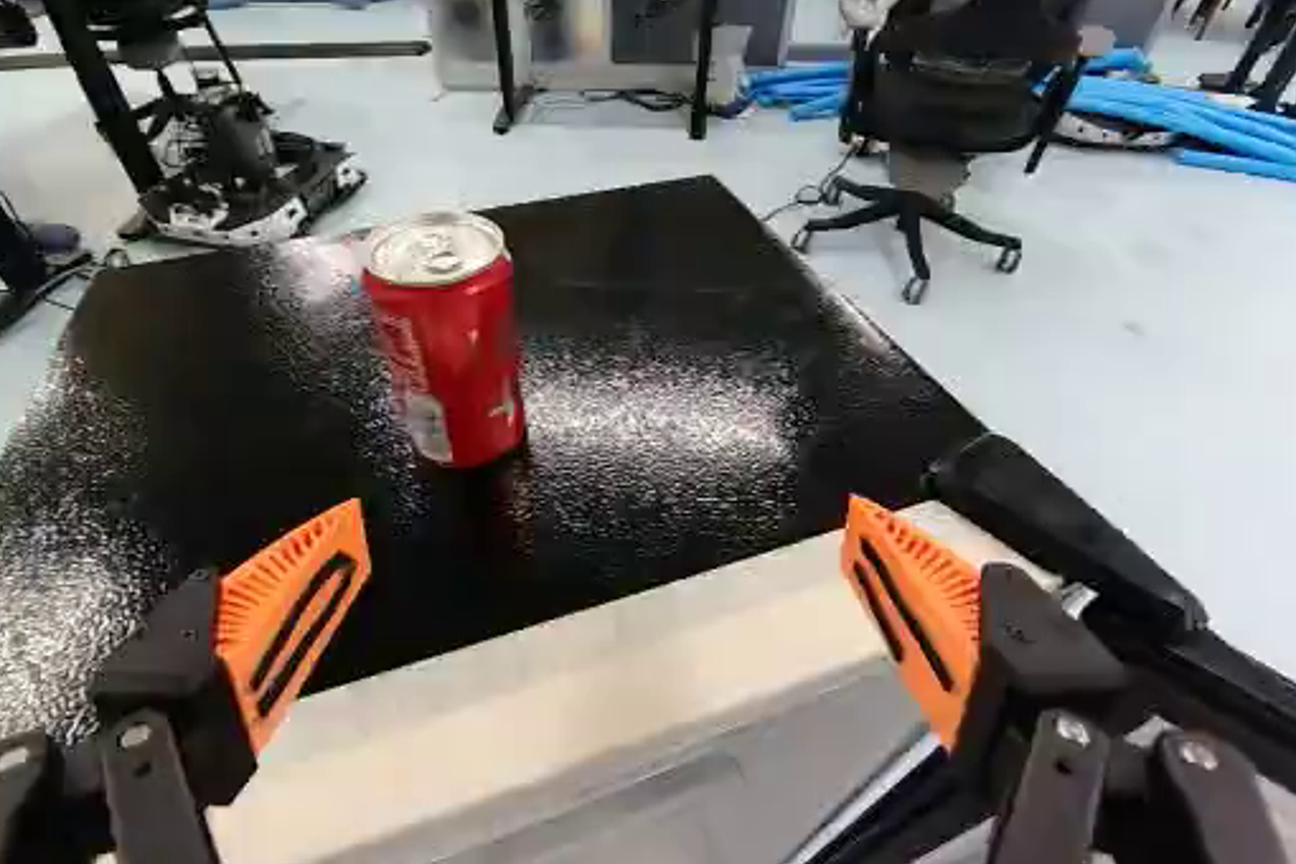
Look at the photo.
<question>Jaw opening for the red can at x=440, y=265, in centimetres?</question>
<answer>5.0 cm wide.</answer>
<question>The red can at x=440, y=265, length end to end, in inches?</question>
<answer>That's around 4.3 in.</answer>
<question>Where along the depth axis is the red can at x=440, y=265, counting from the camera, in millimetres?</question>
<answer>225 mm from the camera.</answer>
